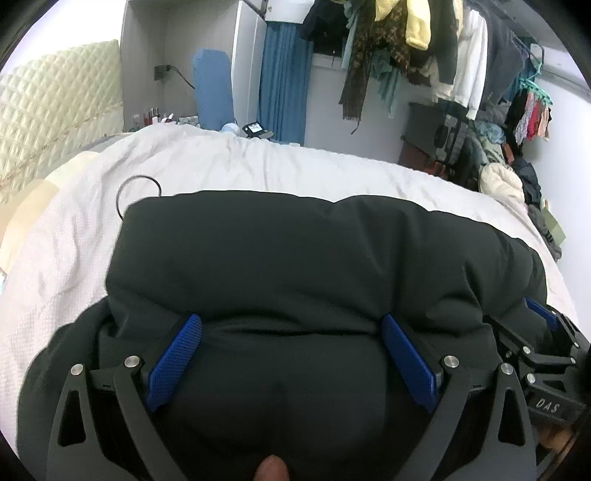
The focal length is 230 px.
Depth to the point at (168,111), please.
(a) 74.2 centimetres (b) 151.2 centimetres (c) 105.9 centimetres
c
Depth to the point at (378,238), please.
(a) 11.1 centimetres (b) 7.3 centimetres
a
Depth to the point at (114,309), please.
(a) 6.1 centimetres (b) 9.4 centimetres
b
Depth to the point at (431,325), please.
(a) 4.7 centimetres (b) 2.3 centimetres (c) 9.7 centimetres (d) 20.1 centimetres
c
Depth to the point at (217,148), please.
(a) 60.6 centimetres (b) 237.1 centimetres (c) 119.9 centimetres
a
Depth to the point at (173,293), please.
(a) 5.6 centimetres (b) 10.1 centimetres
b
